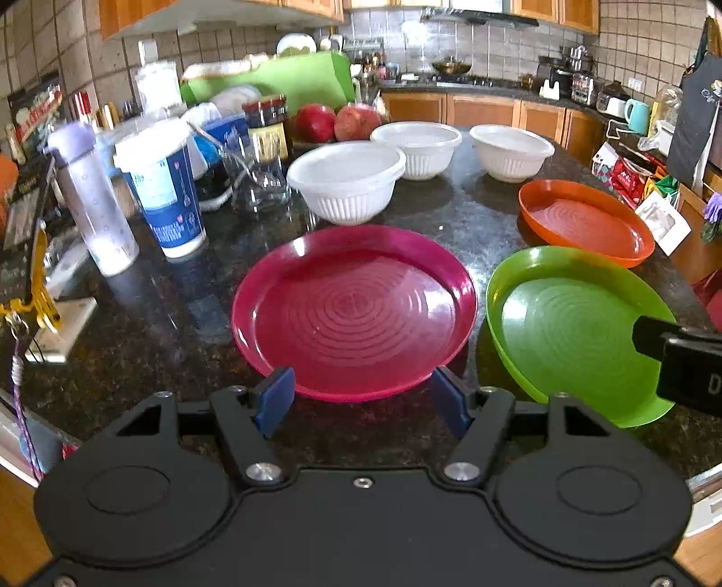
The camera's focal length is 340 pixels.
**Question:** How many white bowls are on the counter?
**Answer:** There are three white bowls.

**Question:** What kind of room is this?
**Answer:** A kitchen

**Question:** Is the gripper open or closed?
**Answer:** Open

**Question:** Distance of the blue paper cup at <165, 194> from the lens? A rough figure will do.
**Answer:** 30 cm.

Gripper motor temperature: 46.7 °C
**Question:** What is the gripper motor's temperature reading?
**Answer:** 46.7 °C

